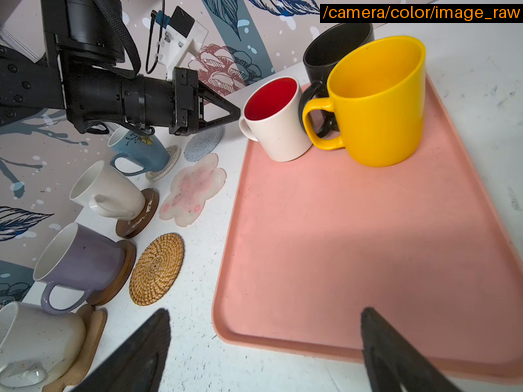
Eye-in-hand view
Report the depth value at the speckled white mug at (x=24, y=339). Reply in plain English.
The speckled white mug at (x=24, y=339) has a depth from the camera of 282 mm.
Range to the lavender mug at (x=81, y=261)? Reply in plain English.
The lavender mug at (x=81, y=261) appears at a camera distance of 336 mm.
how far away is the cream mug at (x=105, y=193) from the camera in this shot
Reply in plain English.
The photo places the cream mug at (x=105, y=193) at a depth of 389 mm.
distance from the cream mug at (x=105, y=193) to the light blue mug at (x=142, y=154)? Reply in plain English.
The straight-line distance between the cream mug at (x=105, y=193) and the light blue mug at (x=142, y=154) is 119 mm.
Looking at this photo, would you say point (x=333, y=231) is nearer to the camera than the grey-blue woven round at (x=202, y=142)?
Yes.
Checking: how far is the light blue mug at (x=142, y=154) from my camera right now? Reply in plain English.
From the lens, the light blue mug at (x=142, y=154) is about 476 mm away.
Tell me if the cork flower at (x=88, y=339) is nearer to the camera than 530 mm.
Yes.
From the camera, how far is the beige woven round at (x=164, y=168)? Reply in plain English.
The beige woven round at (x=164, y=168) lies at roughly 521 mm from the camera.
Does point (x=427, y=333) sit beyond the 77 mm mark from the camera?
Yes.
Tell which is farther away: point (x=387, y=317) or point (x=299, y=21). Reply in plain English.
In this photo, of point (x=387, y=317) and point (x=299, y=21), the more distant one is point (x=299, y=21).
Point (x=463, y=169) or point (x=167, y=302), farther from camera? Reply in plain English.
Given point (x=463, y=169) and point (x=167, y=302), the farther one from the lens is point (x=167, y=302).
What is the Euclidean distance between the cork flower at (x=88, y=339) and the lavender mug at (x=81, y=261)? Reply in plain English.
The segment joining the cork flower at (x=88, y=339) and the lavender mug at (x=81, y=261) has a length of 113 mm.
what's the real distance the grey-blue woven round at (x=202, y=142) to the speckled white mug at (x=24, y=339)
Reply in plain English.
Taking depth into account, the grey-blue woven round at (x=202, y=142) and the speckled white mug at (x=24, y=339) are 387 mm apart.
